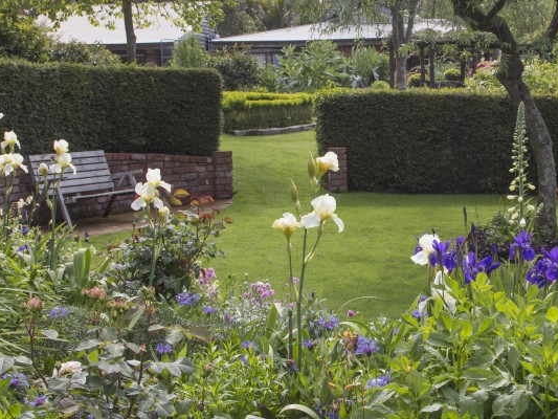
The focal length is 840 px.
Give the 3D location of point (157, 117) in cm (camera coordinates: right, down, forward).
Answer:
(-181, -137, 1270)

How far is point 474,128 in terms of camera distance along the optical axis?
12.9m

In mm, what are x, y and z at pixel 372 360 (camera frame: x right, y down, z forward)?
(346, 563, 3111)

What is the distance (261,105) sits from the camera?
1960 cm

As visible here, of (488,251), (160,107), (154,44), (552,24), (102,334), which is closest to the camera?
(102,334)

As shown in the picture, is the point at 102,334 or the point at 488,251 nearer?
the point at 102,334

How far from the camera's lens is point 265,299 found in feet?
15.2

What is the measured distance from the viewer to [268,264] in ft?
27.2

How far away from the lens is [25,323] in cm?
305

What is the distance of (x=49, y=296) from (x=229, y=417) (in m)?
1.35

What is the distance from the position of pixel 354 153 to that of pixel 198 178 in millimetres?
2509

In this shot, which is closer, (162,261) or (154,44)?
(162,261)

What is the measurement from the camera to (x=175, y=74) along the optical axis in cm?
1278

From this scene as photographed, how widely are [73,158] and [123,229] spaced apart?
1.47 metres

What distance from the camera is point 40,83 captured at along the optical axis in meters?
10.8

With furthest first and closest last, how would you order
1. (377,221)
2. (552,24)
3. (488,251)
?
(377,221), (552,24), (488,251)

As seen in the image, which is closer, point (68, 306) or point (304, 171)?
point (68, 306)

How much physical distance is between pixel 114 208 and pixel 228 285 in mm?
7153

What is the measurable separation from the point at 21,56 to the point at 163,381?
651 inches

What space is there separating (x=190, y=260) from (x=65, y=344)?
4.99ft

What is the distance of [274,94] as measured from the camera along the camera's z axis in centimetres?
2237

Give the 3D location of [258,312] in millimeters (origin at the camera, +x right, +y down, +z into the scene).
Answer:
(-106, 526, 4305)

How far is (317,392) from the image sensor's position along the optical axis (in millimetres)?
2820
